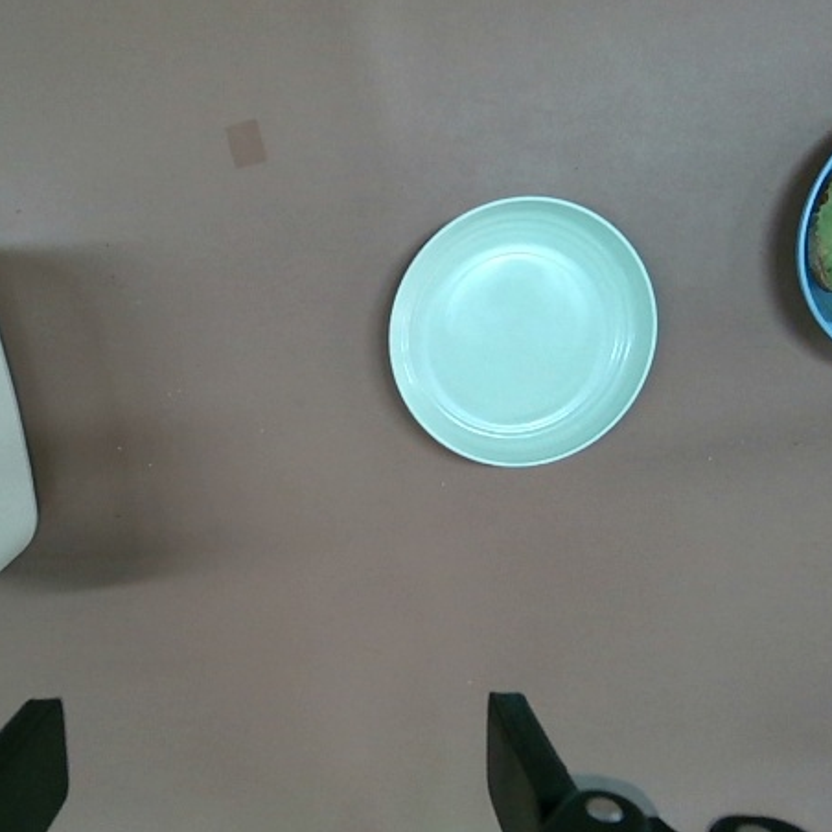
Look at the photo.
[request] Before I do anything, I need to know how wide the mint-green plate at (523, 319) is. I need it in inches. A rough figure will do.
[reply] approximately 8 in
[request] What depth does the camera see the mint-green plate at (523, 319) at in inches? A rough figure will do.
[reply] approximately 21 in
